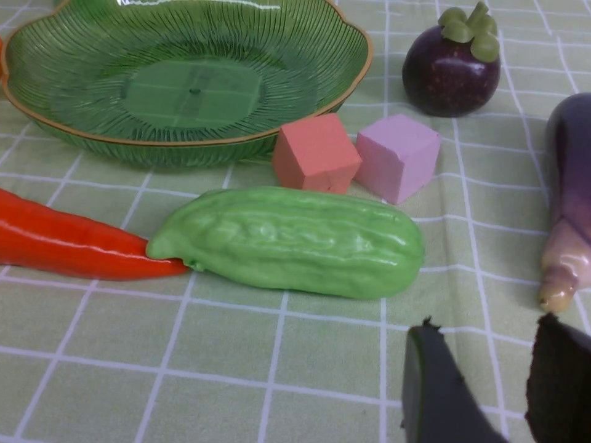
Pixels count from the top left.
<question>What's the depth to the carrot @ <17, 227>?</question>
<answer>~26.4 centimeters</answer>
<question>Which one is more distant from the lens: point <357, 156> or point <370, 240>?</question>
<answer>point <357, 156></answer>
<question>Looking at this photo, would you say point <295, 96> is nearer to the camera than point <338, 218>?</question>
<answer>no</answer>
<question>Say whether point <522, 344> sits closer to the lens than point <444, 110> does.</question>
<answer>yes</answer>
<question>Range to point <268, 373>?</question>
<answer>~24.3 centimeters</answer>
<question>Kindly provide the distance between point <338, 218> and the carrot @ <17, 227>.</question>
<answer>~15.4 centimeters</answer>
